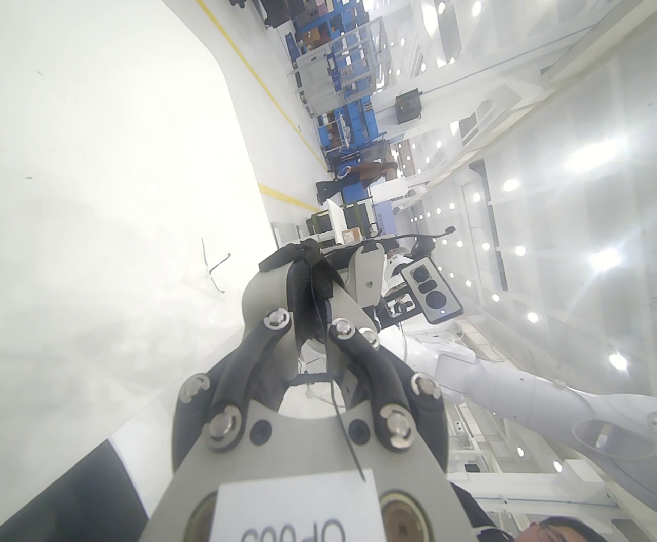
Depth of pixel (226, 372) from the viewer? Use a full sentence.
In this image, the depth of pixel (226, 372) is roughly 0.075 meters.
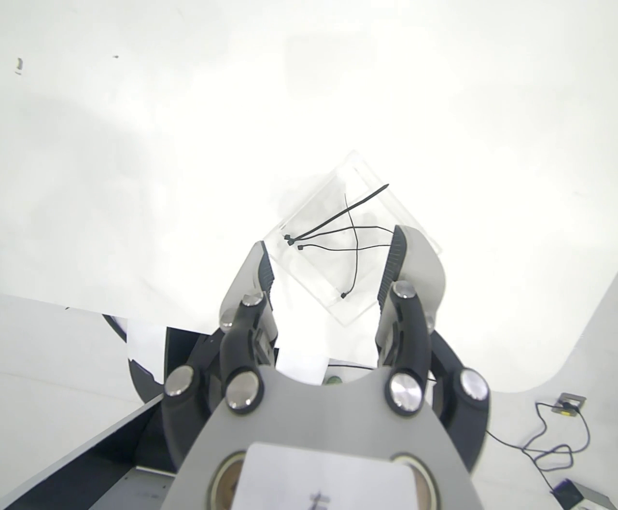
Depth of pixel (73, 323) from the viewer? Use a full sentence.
In this image, the depth of pixel (73, 323) is roughly 1.015 meters.
